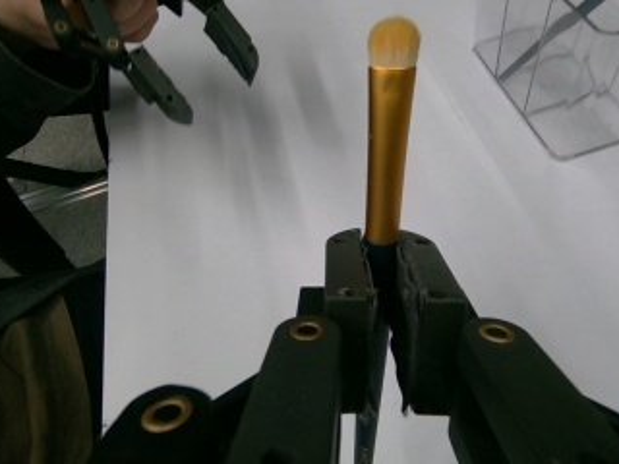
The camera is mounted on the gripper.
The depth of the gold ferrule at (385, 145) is 0.08 meters.
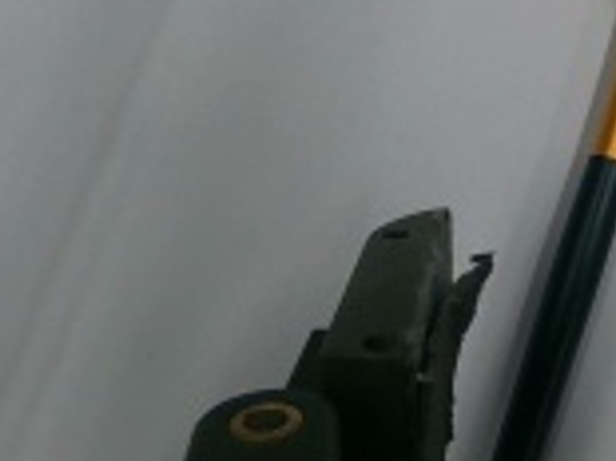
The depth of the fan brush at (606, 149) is 0.13 meters.
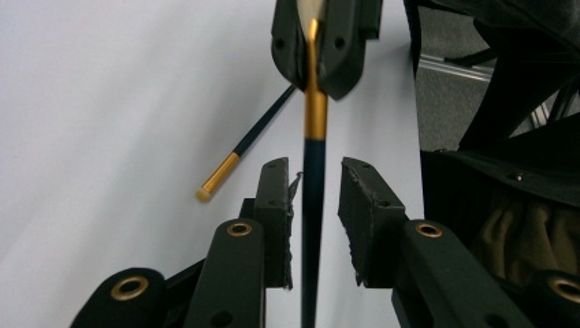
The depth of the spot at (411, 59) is 0.31 meters.
